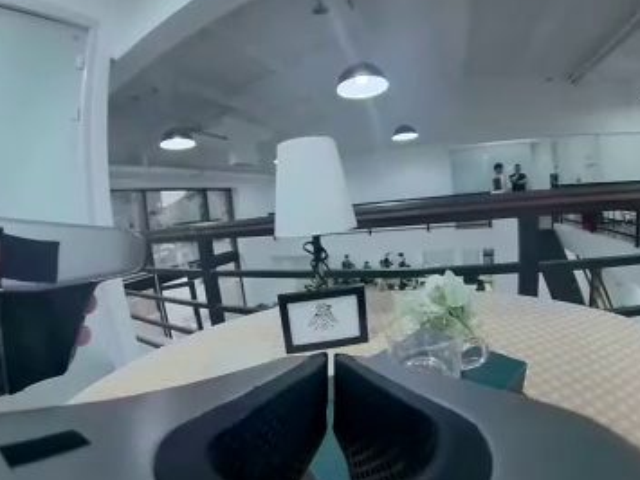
How wide is the white lampshade located at (310, 197) from the gripper's point of view? Reply in plain English.
Something like 0.126 m.
I'd like the distance from the camera to the white lampshade located at (310, 197). Reply in plain English.
About 0.458 m.
